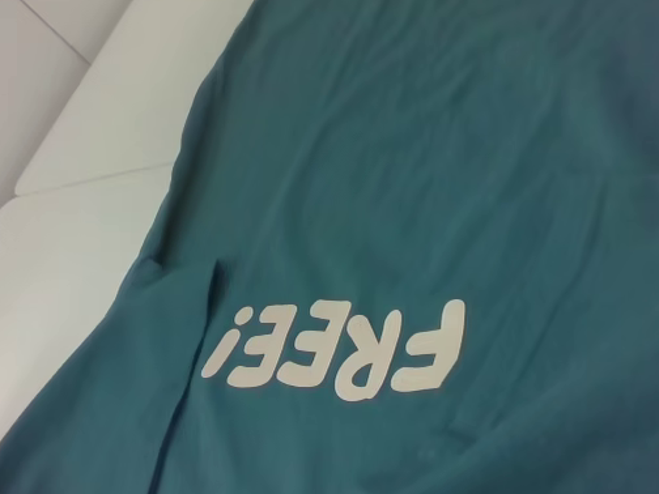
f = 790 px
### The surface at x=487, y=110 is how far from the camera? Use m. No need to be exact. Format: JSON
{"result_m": 0.45}

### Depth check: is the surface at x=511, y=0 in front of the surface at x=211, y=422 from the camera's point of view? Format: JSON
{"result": false}

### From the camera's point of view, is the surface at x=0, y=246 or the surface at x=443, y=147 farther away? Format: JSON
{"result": "surface at x=0, y=246"}

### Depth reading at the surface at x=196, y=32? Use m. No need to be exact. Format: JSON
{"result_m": 0.83}

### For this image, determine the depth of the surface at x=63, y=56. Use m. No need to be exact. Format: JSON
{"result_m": 1.00}

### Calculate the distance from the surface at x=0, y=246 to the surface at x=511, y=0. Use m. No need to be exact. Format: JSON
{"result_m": 0.57}

